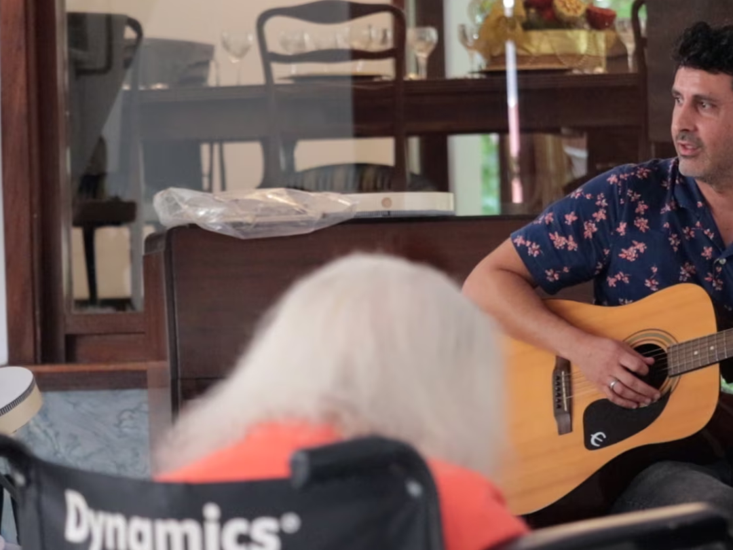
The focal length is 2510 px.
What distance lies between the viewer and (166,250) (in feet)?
18.6

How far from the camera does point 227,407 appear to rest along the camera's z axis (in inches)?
90.4

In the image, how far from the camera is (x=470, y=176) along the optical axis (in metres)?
6.62

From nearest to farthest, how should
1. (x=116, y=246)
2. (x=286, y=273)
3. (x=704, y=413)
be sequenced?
(x=704, y=413), (x=286, y=273), (x=116, y=246)

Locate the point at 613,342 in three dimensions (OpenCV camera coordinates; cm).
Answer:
(46, 13, 469)

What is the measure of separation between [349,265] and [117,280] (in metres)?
4.48

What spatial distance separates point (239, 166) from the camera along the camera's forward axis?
6703 mm

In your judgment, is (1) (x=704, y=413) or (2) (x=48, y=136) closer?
(1) (x=704, y=413)

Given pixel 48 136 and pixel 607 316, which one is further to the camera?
pixel 48 136

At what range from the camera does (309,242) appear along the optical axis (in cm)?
567

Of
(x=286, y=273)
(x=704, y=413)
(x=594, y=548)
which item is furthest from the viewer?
(x=286, y=273)

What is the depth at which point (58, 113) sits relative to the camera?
21.9 ft

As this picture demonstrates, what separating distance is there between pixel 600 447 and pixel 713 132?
642 mm

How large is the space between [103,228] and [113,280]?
144mm

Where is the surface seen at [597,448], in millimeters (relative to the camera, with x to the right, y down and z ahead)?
(434, 326, 4696)

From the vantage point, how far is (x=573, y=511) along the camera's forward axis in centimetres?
474

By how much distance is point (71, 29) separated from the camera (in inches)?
265

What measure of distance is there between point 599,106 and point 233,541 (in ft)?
14.5

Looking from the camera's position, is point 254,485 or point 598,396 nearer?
point 254,485

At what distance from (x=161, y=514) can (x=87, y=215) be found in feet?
15.2

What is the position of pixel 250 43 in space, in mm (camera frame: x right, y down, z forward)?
(-310, -617, 6675)

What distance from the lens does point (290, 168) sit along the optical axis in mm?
6689

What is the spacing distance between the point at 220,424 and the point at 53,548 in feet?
0.72
